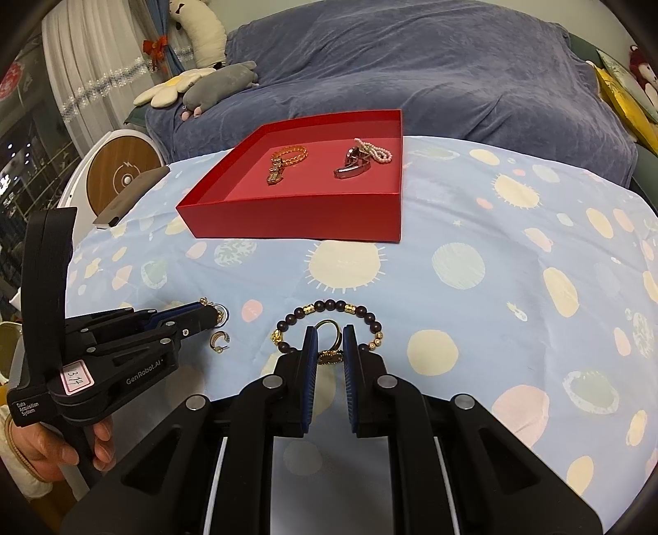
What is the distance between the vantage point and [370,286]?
191 mm

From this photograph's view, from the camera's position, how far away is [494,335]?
14.3cm

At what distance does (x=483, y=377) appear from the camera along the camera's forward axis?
12.8 cm

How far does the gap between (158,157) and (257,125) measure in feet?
2.03

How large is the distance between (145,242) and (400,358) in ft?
1.21

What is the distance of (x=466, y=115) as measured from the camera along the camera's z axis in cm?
58.2

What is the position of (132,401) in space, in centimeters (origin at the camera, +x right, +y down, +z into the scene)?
(-17.4, 11.9, 14.9)

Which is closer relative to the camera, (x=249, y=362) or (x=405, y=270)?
(x=249, y=362)

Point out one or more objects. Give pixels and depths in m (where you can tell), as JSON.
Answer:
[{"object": "dark bead bracelet", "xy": [329, 305]}, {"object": "small gold hoop earring", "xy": [219, 342]}, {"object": "gold ring", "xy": [329, 342]}, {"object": "dark phone-like slab", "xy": [132, 194], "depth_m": 0.439}, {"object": "red box", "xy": [296, 224], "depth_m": 0.224}]

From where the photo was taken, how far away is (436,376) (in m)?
0.14

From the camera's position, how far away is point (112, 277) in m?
0.27

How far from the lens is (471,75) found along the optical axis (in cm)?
65.3

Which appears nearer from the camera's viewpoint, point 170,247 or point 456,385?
point 456,385

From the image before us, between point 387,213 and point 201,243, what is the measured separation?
0.21 metres

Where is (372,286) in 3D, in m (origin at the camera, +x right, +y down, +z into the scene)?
(0.033, 0.014, 0.190)

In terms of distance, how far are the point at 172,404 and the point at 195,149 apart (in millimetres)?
1155

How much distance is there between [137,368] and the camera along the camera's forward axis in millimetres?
92
